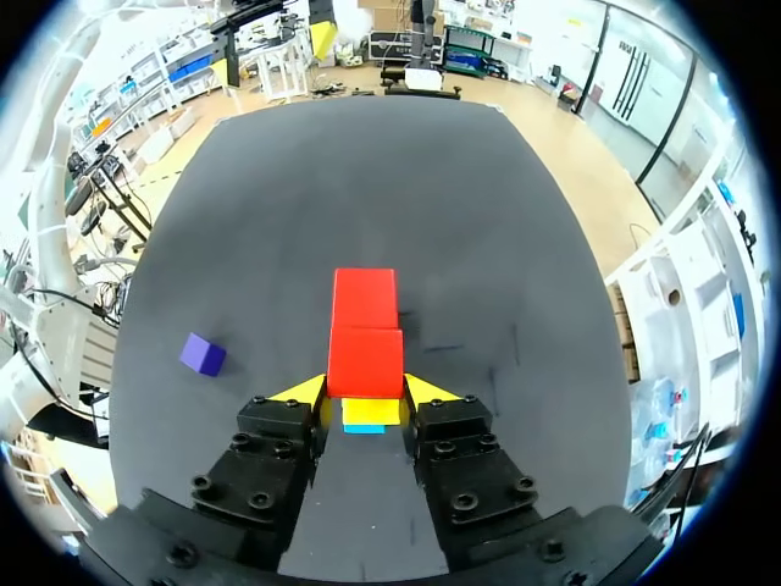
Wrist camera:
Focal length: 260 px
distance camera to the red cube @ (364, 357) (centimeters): 9.9
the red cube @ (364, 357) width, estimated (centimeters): 2.9
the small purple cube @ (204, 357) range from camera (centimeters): 18.7
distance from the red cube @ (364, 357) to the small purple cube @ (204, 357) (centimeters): 17.5
